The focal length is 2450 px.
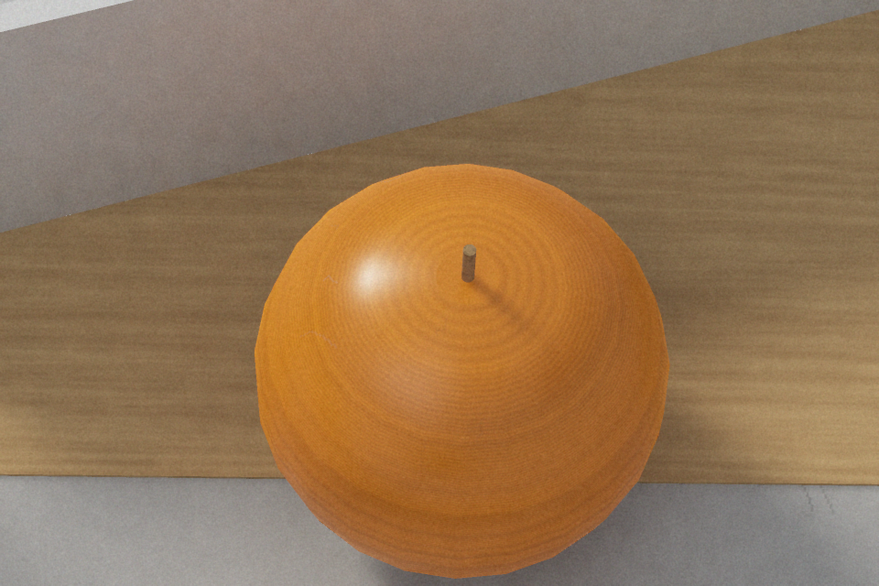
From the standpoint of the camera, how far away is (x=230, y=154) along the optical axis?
0.56 meters

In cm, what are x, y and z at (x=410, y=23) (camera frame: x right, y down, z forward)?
(-0.6, -5.9, 53.8)

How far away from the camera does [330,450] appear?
471 millimetres

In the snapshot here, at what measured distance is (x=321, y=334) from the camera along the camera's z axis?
470 millimetres

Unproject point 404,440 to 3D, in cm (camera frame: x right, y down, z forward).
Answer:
(-0.7, 2.8, 46.3)

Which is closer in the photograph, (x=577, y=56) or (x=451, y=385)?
(x=451, y=385)

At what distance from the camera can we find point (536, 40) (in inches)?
22.02

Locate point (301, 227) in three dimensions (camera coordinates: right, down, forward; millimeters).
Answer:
(-32, -15, 561)

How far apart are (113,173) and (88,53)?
0.05m

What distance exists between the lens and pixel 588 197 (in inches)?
22.32

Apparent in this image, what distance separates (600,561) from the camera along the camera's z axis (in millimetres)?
524

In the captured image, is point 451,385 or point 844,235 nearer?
point 451,385

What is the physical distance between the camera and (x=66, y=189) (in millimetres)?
552

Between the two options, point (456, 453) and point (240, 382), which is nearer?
point (456, 453)

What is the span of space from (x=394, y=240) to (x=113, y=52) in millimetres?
82

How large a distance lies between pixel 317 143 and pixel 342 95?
0.060ft

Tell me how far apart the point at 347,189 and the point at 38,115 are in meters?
0.08

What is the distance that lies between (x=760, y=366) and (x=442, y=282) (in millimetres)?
109

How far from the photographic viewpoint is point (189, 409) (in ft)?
1.76

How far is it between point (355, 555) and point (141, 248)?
0.294 feet

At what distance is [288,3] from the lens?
51.7 cm
